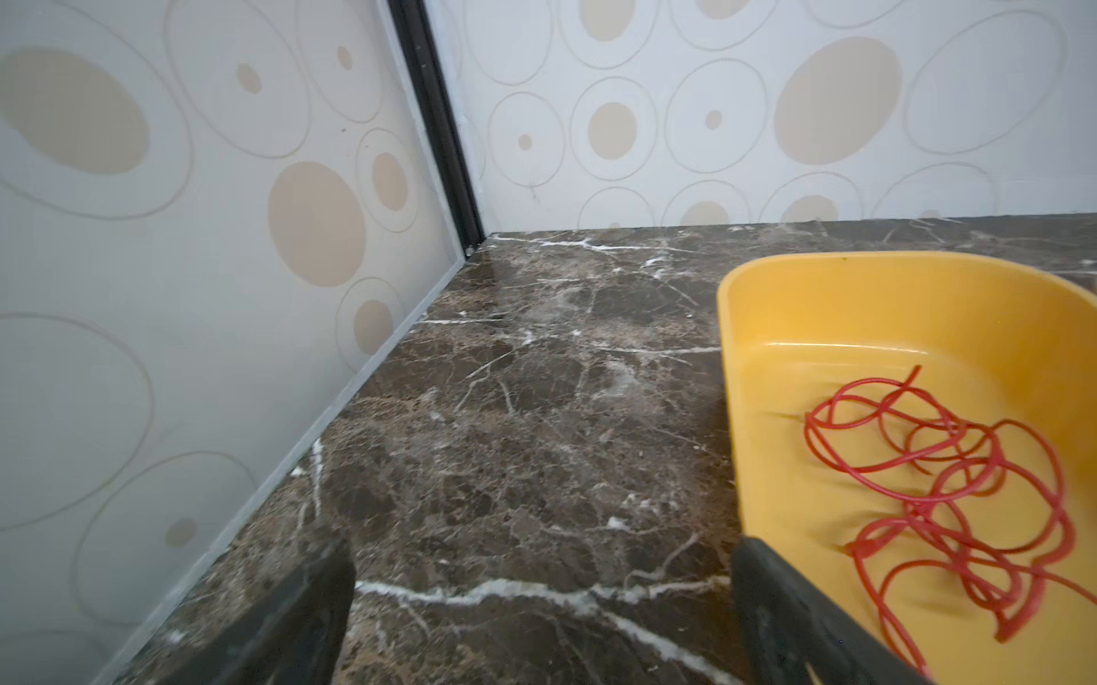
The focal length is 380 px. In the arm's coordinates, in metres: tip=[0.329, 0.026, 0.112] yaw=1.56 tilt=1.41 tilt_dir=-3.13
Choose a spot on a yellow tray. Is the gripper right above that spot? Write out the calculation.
Yellow tray: at (824, 319)
Going straight down, the gripper lands: below the image
Gap right in the image: about 0.183 m
Gap up in the image: about 0.167 m
Image right, in the arm's axes = (cos(yaw), sin(yaw)) = (cos(1.56), sin(1.56)) = (0.011, 1.000)
Image up, in the arm's axes = (-sin(yaw), cos(yaw)) = (-1.000, 0.011)
Move = gap right * image right + gap up * image up = 0.183 * (0.011, 1.000) + 0.167 * (-1.000, 0.011) = (-0.165, 0.185) m
New position = tip + move = (0.329, 0.026) + (-0.165, 0.185) = (0.164, 0.211) m
Length of the move = sqrt((-0.165)^2 + 0.185^2) = 0.248 m
Lined up (within 0.02 m)? 0.248 >= 0.02, so no
